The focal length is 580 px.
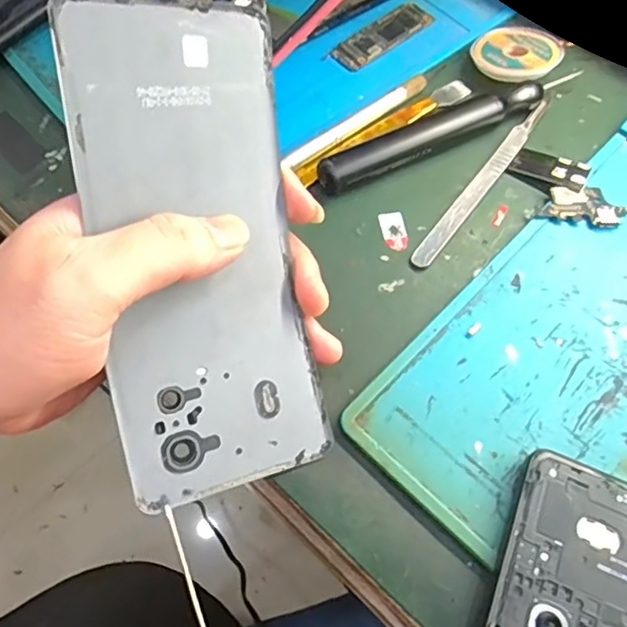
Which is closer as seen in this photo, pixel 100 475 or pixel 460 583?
pixel 460 583

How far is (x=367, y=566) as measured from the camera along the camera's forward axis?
0.202m

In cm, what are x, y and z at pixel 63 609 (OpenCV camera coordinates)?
(-23.0, 27.3, 53.1)

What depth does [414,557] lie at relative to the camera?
203 mm

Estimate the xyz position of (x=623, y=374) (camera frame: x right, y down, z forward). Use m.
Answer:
(0.125, 0.025, 0.232)

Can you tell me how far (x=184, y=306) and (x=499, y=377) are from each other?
0.415 ft

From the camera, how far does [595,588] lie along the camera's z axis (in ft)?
0.618

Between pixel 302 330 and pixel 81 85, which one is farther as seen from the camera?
pixel 302 330

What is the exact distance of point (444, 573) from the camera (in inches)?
7.90

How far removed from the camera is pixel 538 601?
7.32 inches

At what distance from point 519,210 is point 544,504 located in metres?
0.135

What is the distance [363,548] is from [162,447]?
0.079 m

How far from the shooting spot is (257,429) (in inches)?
8.36

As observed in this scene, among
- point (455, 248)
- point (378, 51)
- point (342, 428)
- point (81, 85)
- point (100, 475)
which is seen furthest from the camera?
point (100, 475)

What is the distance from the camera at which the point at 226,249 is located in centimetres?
18.9

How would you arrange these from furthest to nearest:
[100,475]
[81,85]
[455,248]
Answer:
1. [100,475]
2. [455,248]
3. [81,85]

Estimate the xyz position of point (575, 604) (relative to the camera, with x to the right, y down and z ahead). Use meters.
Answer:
(0.085, 0.094, 0.186)

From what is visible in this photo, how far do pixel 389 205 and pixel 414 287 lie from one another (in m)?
0.044

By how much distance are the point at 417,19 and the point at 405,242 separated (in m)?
0.145

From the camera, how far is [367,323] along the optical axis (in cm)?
24.5

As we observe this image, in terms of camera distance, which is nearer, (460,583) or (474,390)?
(460,583)

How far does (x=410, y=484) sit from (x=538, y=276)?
10.9 centimetres

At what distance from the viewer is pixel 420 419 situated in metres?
0.223
